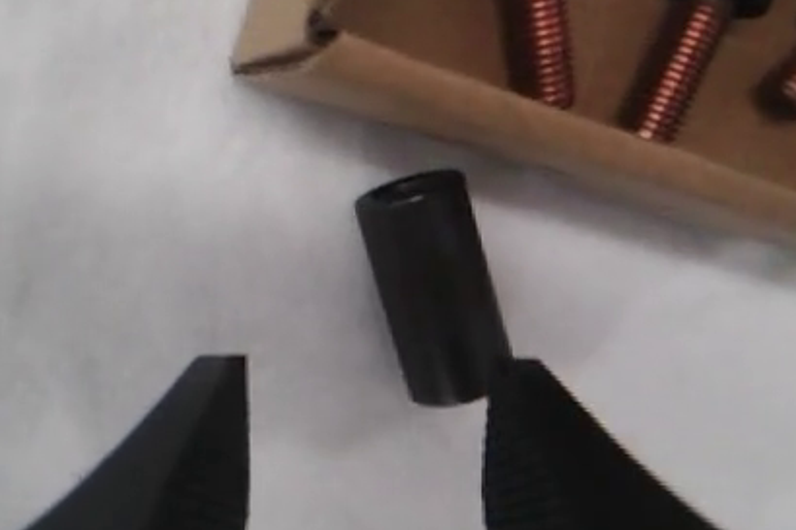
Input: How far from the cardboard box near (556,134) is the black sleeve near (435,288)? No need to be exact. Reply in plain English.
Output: ~0.04 m
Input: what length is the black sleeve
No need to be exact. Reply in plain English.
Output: 0.04 m end to end.
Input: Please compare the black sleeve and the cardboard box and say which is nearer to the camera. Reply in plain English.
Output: The cardboard box is nearer the lens.
